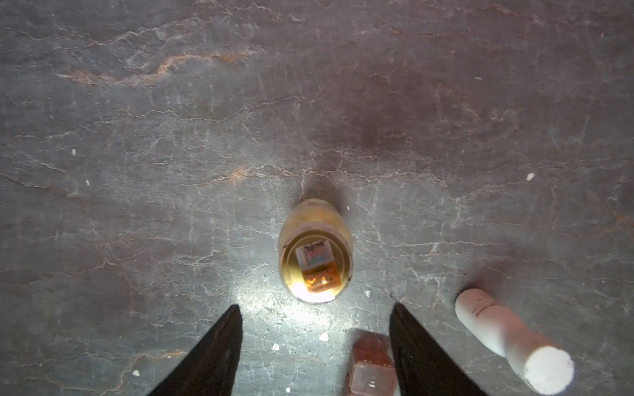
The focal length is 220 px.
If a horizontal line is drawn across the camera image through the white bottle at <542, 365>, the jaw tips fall above it.
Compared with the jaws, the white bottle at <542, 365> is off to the right.
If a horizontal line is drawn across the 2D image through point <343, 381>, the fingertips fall above it.
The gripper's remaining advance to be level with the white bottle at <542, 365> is 0.7 inches.
